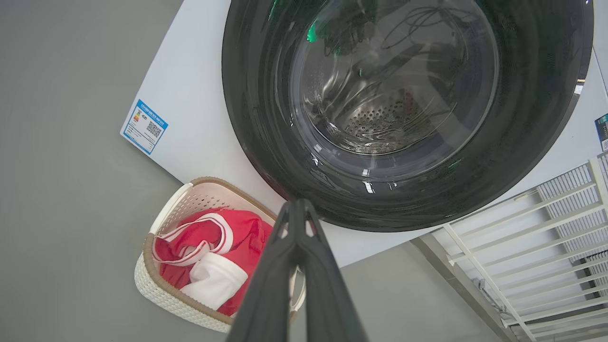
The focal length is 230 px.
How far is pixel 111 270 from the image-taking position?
0.337 meters

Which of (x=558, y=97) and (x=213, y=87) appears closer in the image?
(x=558, y=97)

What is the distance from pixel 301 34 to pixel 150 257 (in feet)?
1.139

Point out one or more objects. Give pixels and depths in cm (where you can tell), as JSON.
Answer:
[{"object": "clothes", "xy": [208, 247], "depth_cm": 36.4}, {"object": "white wire rack", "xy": [546, 228]}, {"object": "basket", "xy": [147, 253]}, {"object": "glass porthole", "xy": [394, 85]}]

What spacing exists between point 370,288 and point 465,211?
0.559 m

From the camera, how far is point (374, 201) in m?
0.397

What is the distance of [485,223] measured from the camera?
1.027 m

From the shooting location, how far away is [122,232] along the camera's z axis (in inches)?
14.77

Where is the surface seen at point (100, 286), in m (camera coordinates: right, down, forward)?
(-0.293, 0.174, 0.318)

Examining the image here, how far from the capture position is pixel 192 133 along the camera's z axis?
16.22 inches

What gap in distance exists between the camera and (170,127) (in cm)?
41.4

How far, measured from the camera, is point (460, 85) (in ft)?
1.000

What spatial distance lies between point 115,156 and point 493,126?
632 millimetres

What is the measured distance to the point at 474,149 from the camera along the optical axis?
1.080 feet

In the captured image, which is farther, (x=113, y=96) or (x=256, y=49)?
(x=113, y=96)

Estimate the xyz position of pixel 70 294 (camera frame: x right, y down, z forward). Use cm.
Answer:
(-31.2, 17.3, 29.0)

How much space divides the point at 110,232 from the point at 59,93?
289 millimetres

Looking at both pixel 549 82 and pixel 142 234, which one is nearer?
pixel 549 82
